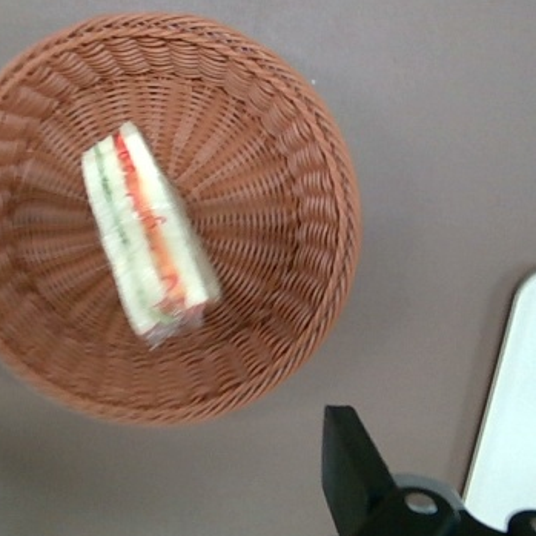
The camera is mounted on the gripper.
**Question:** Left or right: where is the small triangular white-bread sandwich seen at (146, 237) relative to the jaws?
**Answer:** left

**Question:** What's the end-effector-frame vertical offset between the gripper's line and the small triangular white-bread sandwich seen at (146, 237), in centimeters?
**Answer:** up: 1.0

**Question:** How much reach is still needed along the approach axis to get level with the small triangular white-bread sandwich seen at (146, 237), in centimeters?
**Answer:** 20.5

